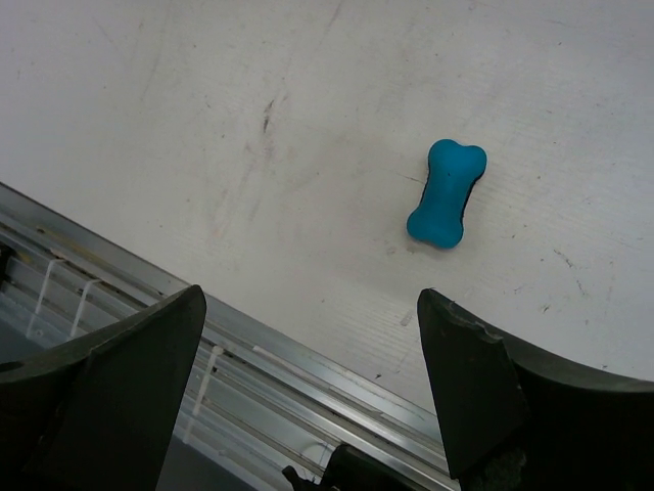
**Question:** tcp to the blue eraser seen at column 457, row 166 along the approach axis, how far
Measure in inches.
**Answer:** 5

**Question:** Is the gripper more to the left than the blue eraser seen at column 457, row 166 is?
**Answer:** Yep

